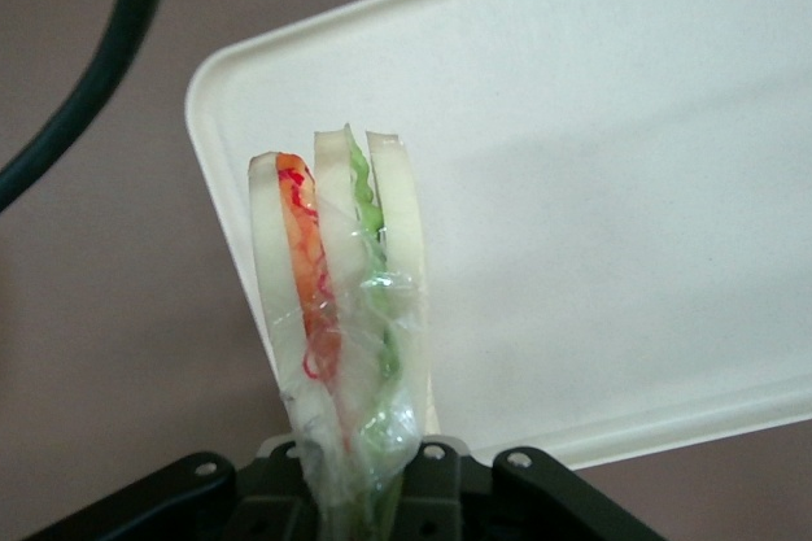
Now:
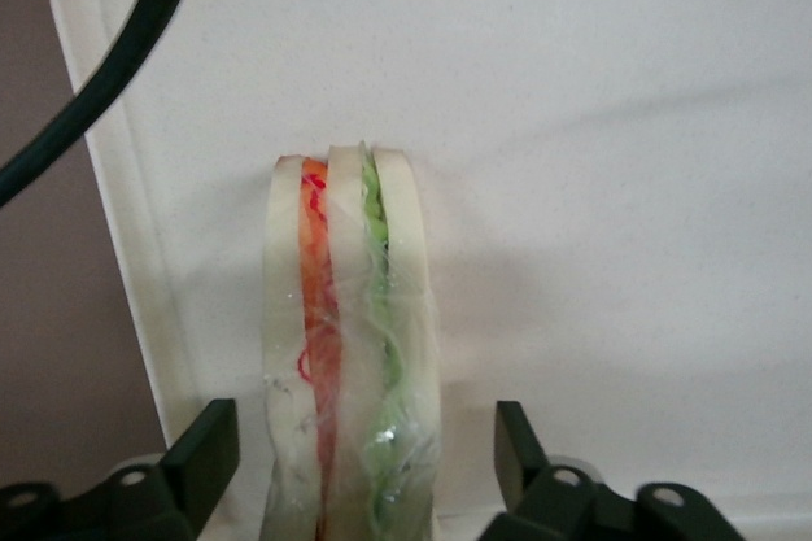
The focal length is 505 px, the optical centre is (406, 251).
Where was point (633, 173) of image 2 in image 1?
[593, 192]
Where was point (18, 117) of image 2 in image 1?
[163, 204]
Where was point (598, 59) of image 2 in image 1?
[561, 121]
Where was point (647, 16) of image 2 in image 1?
[588, 91]
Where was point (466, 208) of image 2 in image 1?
[486, 228]
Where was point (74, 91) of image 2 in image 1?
[207, 182]
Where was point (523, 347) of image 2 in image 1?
[536, 317]
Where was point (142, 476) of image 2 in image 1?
on the gripper
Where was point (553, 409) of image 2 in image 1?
[562, 357]
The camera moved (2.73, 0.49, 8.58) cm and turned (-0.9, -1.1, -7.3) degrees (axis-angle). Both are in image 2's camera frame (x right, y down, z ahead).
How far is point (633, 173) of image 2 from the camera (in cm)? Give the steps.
In image 1: (593, 192)
Lens distortion: small
Corrected for the turn = (593, 192) rotated by (0.9, 1.1, 7.3) degrees = (611, 209)
Shift in y = 209 - 173 = 36 px
Pixels from centre = 209 - 251 = -42 px
Depth = (focal length * move down - pixels from centre * move ahead) / shift = (505 * 0.49 - (-42) * 8.58) / 36 = (247.45 - (-360.36)) / 36 = 607.81 / 36 = 16.9 cm
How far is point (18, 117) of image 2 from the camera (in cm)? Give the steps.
In image 1: (163, 204)
Lens distortion: small
Corrected for the turn = (163, 204) rotated by (0.9, 1.1, 7.3) degrees = (183, 167)
Shift in x = 183 - 18 = 165 px
Pixels from centre = 183 - 406 = -223 px
Depth = (focal length * move right - pixels from centre * move ahead) / shift = (505 * 2.73 - (-223) * 8.58) / 165 = (1378.65 - (-1913.34)) / 165 = 3291.99 / 165 = 20.0 cm
